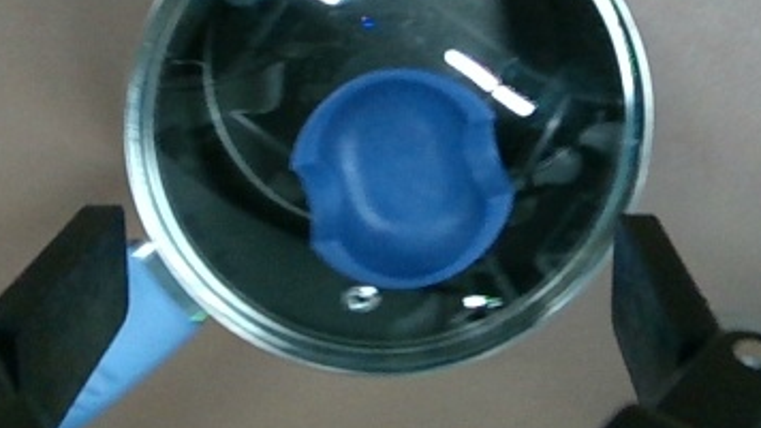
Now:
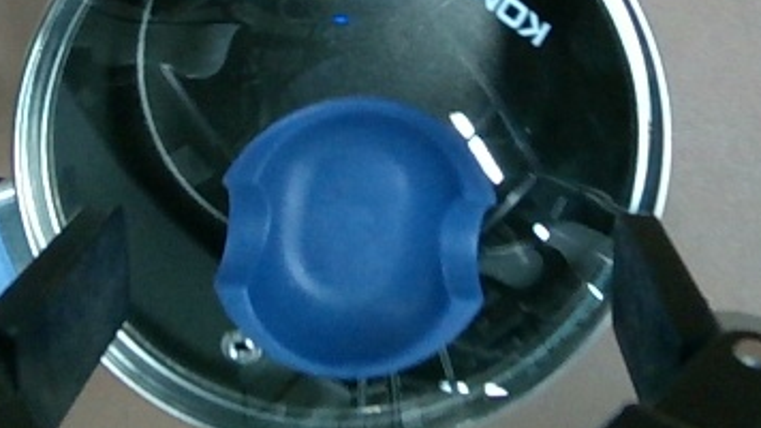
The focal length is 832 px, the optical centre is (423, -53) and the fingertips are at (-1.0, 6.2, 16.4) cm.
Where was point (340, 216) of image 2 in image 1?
[390, 168]
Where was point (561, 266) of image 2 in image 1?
[596, 157]
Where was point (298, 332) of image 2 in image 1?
[387, 261]
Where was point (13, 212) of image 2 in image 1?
[158, 262]
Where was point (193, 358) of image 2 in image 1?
[334, 328]
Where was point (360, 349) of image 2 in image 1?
[436, 258]
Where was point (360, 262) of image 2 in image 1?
[415, 196]
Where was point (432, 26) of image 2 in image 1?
[437, 10]
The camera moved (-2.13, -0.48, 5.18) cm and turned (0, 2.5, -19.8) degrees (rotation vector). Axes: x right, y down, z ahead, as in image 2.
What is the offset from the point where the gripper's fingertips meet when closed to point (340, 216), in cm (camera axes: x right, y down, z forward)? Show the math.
Match in image 1: (390, 168)
Lens distortion: small
Corrected for the turn = (390, 168) rotated by (0, -2.5, 19.8) degrees = (281, 138)
Parallax in y = 138 - 216 = -78 px
Pixels from centre = 138 - (-53) = 191 px
Depth = (focal length × move down - pixels from centre × move ahead) / parallax = (832 × (-0.48) - 191 × 5.18) / (-78) = (-399.36 - 989.38) / (-78) = -1388.74 / (-78) = 17.8 cm
Right of the camera = (x - centre x) × depth / focal length = (340 - 423) × 17.8 / 832 = -1.8 cm
Down from the camera = (y - centre y) × depth / focal length = (216 - (-53)) × 17.8 / 832 = 5.8 cm
From the fingertips = (right, down, depth) - fingertips = (-1.8, 5.8, 17.8) - (-1.0, 6.2, 16.4) = (-0.8, -0.4, 1.4) cm
Would the fingertips close on that exact spot? maybe
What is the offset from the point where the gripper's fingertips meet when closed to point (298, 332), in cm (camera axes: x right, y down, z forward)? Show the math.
Match in image 1: (387, 261)
Lens distortion: small
Corrected for the turn = (387, 261) rotated by (0, -2.5, 19.8) degrees = (246, 226)
Parallax in y = 226 - 332 = -106 px
Pixels from centre = 226 - (-53) = 279 px
Depth = (focal length × move down - pixels from centre × move ahead) / parallax = (832 × (-0.48) - 279 × 5.18) / (-106) = (-399.36 - 1445.22) / (-106) = -1844.58 / (-106) = 17.4 cm
Right of the camera = (x - centre x) × depth / focal length = (298 - 423) × 17.4 / 832 = -2.6 cm
Down from the camera = (y - centre y) × depth / focal length = (332 - (-53)) × 17.4 / 832 = 8.1 cm
From the fingertips = (right, down, depth) - fingertips = (-2.6, 8.1, 17.4) - (-1.0, 6.2, 16.4) = (-1.6, 1.9, 1.0) cm
Would the fingertips close on that exact spot? no
